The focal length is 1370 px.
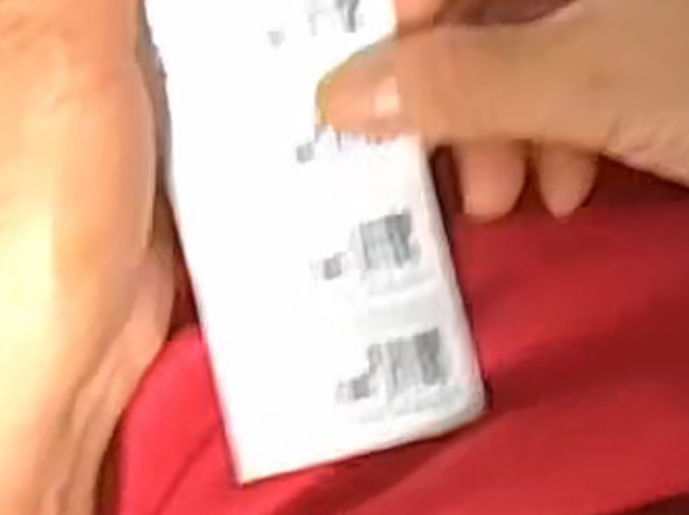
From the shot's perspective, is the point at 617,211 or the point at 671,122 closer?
the point at 671,122

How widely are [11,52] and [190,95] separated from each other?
4.3cm

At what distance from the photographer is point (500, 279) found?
0.288 meters

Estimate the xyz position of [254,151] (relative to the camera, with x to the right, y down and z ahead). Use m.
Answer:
(-0.018, -0.022, 0.283)

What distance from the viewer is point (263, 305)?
28.9 cm

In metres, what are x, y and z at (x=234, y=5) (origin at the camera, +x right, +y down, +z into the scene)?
(-0.022, -0.050, 0.274)

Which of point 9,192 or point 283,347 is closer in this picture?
point 9,192

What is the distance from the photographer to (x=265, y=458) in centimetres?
29.0

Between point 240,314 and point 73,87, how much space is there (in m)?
0.066

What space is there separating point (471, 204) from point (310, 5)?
5.4 cm

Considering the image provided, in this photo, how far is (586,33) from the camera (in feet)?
0.819

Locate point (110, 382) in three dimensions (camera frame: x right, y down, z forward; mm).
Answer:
(-46, 24, 277)

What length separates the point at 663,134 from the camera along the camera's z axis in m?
0.245

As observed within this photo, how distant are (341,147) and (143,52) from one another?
45 mm

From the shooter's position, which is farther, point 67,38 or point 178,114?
point 178,114

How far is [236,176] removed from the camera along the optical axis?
0.932ft

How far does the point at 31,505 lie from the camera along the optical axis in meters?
0.268

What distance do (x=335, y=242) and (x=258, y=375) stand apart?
3.2 centimetres

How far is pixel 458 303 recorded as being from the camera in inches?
11.35

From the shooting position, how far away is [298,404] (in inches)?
11.39

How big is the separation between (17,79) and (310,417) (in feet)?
0.304
